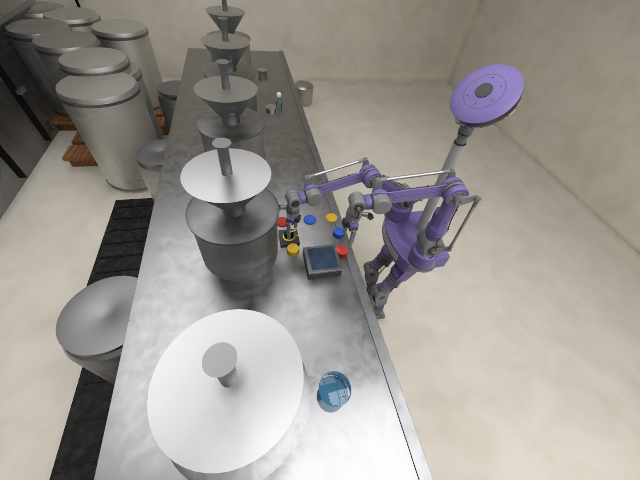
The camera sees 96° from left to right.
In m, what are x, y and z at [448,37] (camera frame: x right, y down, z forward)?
(2.292, -3.611, 5.109)

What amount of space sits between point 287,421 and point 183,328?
0.824 meters

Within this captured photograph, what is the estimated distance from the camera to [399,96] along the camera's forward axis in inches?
201.89

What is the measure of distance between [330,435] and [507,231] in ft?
9.847

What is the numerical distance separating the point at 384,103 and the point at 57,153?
180.65 inches

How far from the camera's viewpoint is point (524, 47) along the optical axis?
4.138m

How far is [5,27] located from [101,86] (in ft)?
5.304

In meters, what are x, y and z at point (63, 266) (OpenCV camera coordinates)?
(-2.100, 0.217, 2.346)

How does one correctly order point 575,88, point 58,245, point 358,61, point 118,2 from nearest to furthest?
point 58,245
point 575,88
point 118,2
point 358,61

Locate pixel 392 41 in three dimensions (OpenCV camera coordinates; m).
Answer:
(1.258, -3.444, 4.971)

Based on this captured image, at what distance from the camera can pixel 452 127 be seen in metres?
4.570

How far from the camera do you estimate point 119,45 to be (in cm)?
308.2

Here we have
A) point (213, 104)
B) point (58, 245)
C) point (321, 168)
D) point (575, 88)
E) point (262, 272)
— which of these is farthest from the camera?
point (575, 88)

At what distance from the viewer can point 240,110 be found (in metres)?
1.696

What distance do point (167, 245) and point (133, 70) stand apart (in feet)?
7.383

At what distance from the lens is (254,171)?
3.967 ft

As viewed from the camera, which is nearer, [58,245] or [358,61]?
[58,245]

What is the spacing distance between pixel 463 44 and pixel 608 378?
18.307ft

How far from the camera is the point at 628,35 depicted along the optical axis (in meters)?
3.020

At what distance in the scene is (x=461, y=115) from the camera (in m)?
1.114

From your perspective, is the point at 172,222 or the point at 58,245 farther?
the point at 58,245

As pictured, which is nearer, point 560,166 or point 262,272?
point 262,272

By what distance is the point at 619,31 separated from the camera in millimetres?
3088
